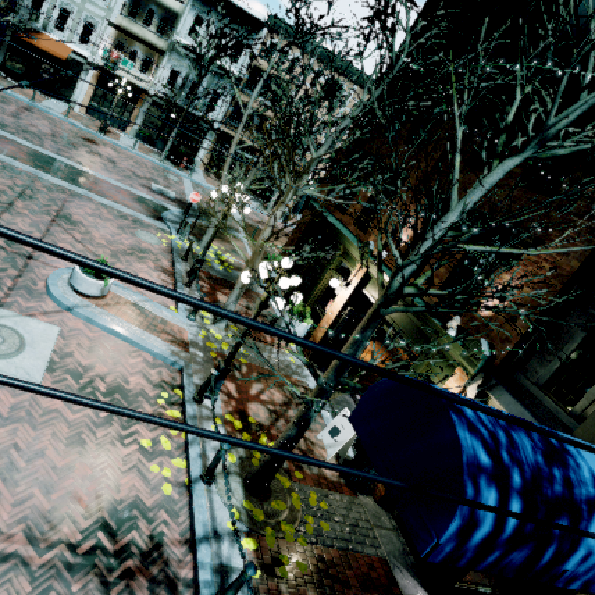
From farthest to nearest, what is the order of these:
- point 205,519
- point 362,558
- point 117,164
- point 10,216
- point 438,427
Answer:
point 117,164, point 10,216, point 362,558, point 205,519, point 438,427

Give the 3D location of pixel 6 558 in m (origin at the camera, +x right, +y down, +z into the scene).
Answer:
(-3.63, 3.20, 5.48)

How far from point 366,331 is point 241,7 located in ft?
93.6

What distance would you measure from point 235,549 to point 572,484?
4.77 m

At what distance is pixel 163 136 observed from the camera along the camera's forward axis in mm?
29974

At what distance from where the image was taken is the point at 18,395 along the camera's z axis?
24.3 ft

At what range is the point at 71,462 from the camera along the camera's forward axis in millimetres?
7019

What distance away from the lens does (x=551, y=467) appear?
569 centimetres

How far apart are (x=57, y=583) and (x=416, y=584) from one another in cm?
642

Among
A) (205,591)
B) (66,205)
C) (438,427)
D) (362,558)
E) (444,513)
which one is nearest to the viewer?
(444,513)

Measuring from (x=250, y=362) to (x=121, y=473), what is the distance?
5.45 meters

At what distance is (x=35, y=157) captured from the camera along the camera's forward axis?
16.8m

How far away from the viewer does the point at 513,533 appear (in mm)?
5163

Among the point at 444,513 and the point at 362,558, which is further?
the point at 362,558

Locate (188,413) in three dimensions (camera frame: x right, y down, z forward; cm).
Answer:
(-231, 236, 930)

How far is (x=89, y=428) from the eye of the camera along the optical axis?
773 cm

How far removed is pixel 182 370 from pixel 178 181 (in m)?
18.8

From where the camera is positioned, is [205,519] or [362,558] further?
[362,558]

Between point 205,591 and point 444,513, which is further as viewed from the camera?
point 205,591

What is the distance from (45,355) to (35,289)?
2.34m

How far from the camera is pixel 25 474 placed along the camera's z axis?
641 centimetres

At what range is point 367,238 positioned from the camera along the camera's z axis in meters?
14.2

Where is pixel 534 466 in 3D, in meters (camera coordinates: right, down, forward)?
(2.56, 1.81, 5.51)
